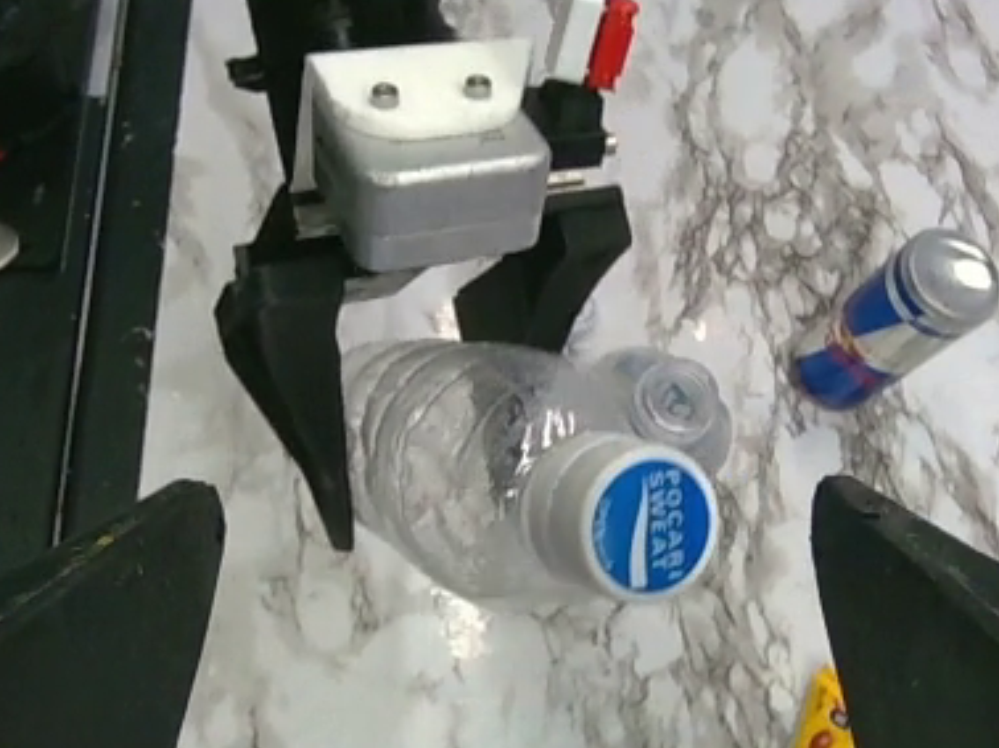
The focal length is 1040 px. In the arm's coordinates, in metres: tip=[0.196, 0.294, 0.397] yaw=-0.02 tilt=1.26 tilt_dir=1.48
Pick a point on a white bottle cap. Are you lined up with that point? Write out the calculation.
White bottle cap: pixel (619, 508)
Spot straight below the gripper: (367, 704)
Error right in the image ≈ 0.025 m
Error up in the image ≈ 0.007 m
Image right, in the arm's axes = (cos(yaw), sin(yaw)) = (cos(-0.02), sin(-0.02)) = (1.000, -0.020)
Image up, in the arm's axes = (-sin(yaw), cos(yaw)) = (0.020, 1.000)
Move = error right · image right + error up · image up = 0.025 · (1.000, -0.020) + 0.007 · (0.020, 1.000) = (0.025, 0.007) m
Goal = tip + move = (0.196, 0.294) + (0.025, 0.007) = (0.221, 0.301) m
Length of the move = √(0.025² + 0.007²) = 0.026 m
Lined up (within 0.02 m)? 0.026 ≥ 0.02, so no
